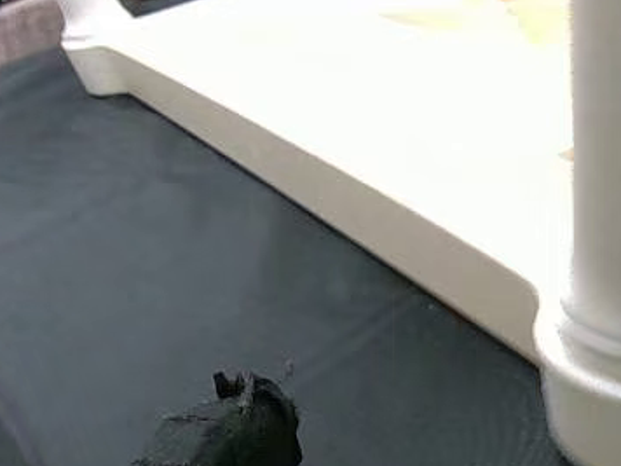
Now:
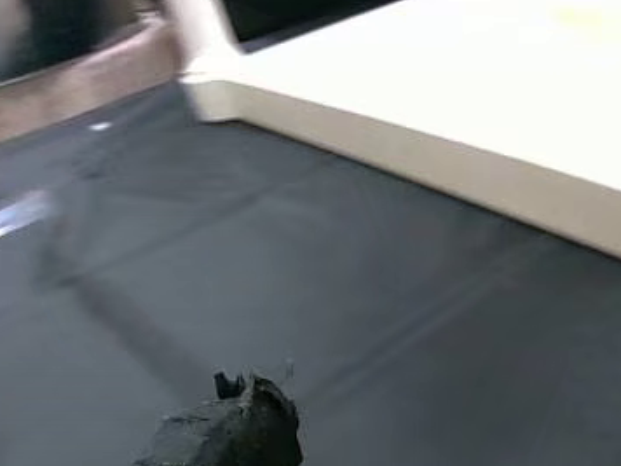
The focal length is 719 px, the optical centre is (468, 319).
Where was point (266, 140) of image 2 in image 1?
[154, 117]
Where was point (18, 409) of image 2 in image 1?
out of view
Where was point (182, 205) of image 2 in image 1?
[43, 194]
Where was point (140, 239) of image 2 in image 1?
out of view
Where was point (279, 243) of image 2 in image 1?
[139, 247]
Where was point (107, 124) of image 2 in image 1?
out of view
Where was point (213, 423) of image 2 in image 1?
on the gripper
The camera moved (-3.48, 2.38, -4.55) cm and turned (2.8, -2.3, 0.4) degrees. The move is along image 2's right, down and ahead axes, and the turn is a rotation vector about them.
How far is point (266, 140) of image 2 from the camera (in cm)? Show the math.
Same point in image 1: (154, 117)
Lens distortion: small
With the camera's turn undone = (154, 117) rotated by (-2.8, 2.3, -0.4) degrees = (190, 159)
Disparity in x = 190 - 266 = -76 px
Pixels from centre = 190 - 468 = -278 px
Depth = (focal length · move right - pixels from centre · move ahead) / disparity = (719 · (-3.48) - (-278) · (-4.55)) / (-76) = (-2502.12 - 1264.9) / (-76) = -3767.02 / (-76) = 49.6 cm
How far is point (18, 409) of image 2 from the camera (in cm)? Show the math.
Same point in image 1: out of view, so can't triangulate
Depth by eye ≈ 28.0 cm
